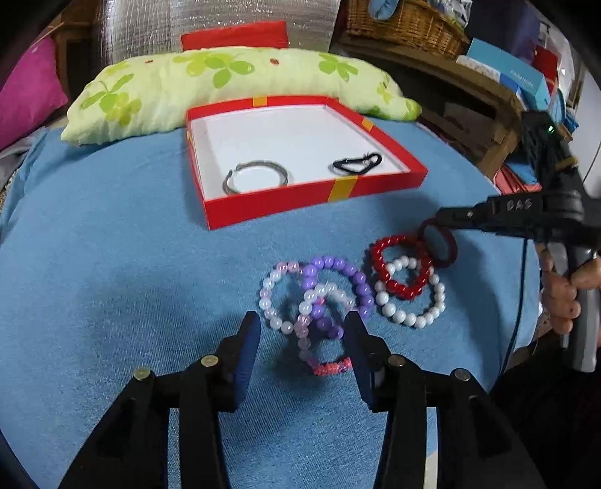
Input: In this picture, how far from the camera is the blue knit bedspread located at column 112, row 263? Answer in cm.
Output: The depth of the blue knit bedspread located at column 112, row 263 is 14.6 centimeters.
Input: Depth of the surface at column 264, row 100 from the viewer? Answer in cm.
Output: The surface at column 264, row 100 lies at roughly 33.5 centimeters from the camera.
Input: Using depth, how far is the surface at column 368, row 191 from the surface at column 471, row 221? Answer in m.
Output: The 3D distance between the surface at column 368, row 191 and the surface at column 471, row 221 comes to 0.113 meters.
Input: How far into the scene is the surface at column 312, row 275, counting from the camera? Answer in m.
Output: The camera sees the surface at column 312, row 275 at a depth of 0.157 meters.
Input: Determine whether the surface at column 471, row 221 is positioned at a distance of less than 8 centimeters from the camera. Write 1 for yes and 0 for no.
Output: 0
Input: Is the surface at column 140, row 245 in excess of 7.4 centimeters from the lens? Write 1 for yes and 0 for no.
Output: 1
